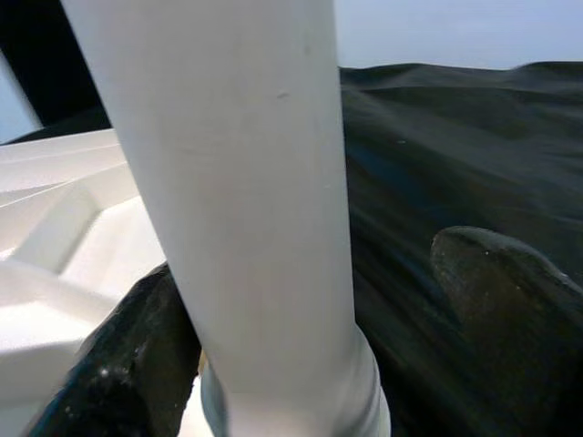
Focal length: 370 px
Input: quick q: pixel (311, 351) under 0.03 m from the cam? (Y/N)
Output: N
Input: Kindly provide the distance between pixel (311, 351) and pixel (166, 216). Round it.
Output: 0.04 m
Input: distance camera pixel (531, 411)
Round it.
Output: 0.06 m
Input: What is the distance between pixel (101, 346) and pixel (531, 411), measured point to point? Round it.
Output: 0.07 m
